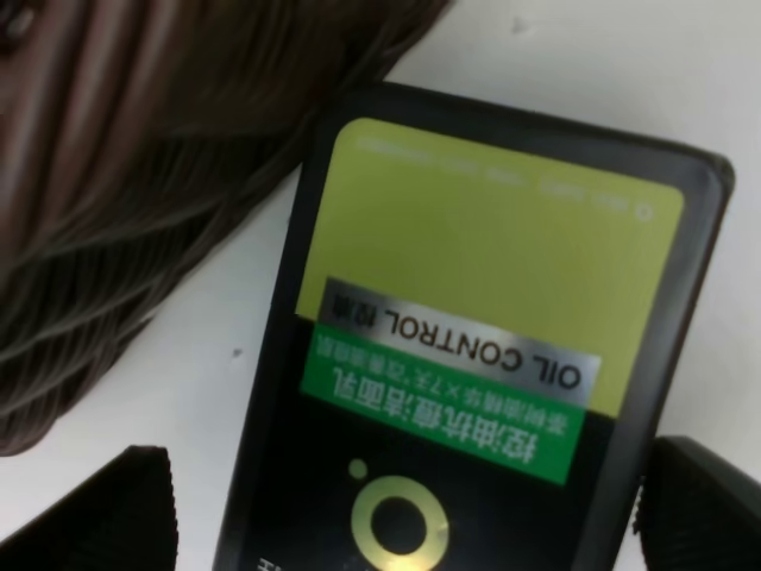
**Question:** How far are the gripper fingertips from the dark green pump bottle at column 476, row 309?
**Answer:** 3.5cm.

